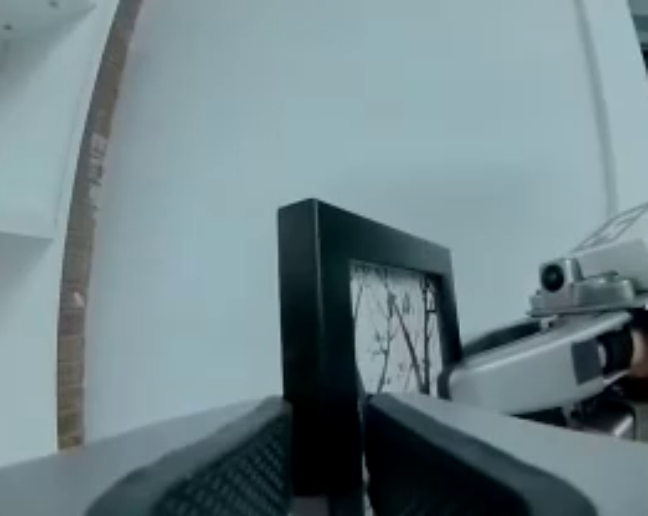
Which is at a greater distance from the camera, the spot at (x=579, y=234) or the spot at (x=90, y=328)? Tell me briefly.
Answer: The spot at (x=90, y=328), by depth.
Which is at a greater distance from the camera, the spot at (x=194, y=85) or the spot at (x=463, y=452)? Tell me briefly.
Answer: The spot at (x=194, y=85), by depth.
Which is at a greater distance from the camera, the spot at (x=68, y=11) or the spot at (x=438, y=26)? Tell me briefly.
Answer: The spot at (x=438, y=26), by depth.
